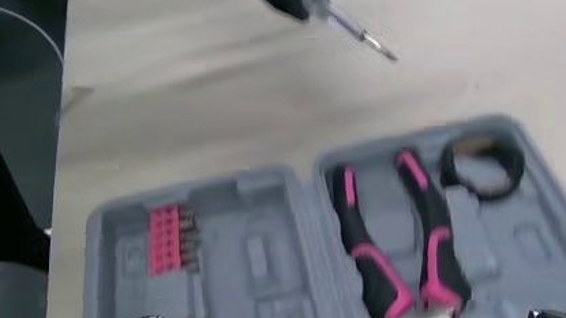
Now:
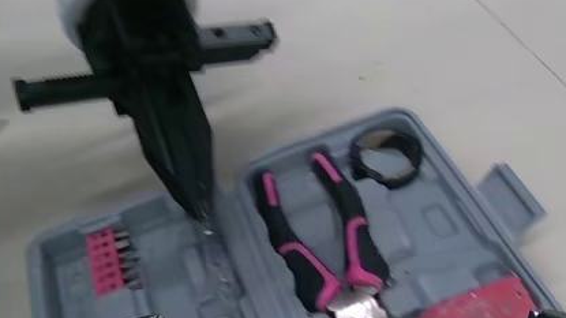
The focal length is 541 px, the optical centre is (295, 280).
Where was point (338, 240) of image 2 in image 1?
[417, 251]
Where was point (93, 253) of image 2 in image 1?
[155, 230]
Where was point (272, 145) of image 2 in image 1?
[356, 140]
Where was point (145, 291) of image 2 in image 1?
[202, 277]
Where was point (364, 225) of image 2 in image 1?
[448, 238]
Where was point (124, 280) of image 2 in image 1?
[182, 262]
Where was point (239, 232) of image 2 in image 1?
[309, 228]
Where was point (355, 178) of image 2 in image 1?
[443, 184]
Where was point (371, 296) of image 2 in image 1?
[447, 317]
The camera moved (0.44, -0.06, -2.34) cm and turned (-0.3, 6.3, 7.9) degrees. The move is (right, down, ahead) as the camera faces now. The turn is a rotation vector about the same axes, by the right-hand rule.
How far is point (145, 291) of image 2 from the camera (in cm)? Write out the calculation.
Match in image 1: (202, 277)
Lens distortion: small
Without the rotation = (202, 277) rotated by (0.3, -6.3, -7.9) degrees = (140, 291)
Parallax in x = 140 - 145 = -5 px, too small to triangulate
Depth ≈ 29.5 cm
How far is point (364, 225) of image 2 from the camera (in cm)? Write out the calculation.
Match in image 1: (448, 238)
Lens distortion: small
Without the rotation = (448, 238) rotated by (0.3, -6.3, -7.9) degrees = (379, 220)
Parallax in x = 379 - 364 = 15 px
Pixels from centre = 379 - 295 = 84 px
Depth = (focal length · move right - pixels from centre · move ahead) / parallax = (541 · 0.44 - 84 · (-2.34)) / 15 = (238.04 - (-196.56)) / 15 = 434.6 / 15 = 29.0 cm
